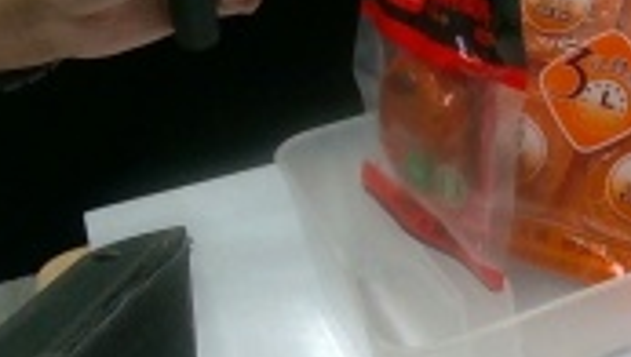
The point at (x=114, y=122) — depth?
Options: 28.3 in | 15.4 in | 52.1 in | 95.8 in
52.1 in

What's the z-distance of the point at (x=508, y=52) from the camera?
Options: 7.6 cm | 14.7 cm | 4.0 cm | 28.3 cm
28.3 cm

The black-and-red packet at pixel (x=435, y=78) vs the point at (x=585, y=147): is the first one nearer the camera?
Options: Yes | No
Yes

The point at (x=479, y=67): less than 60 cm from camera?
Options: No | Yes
Yes

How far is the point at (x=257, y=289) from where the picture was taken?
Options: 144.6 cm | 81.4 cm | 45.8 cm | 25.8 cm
45.8 cm

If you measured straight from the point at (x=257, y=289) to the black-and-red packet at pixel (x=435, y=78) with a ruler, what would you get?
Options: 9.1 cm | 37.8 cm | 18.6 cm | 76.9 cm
18.6 cm

